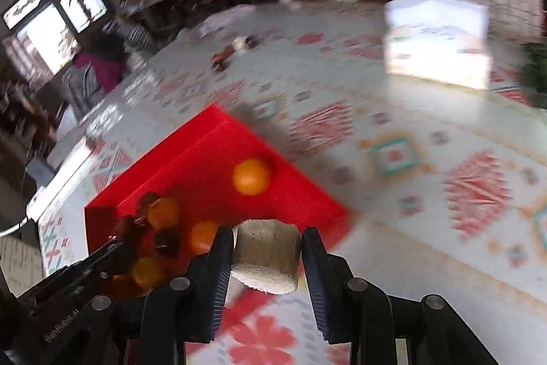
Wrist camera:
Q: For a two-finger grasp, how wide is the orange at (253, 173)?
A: Maybe 35 mm.
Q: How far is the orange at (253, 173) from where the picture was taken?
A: I'd say 240 mm.
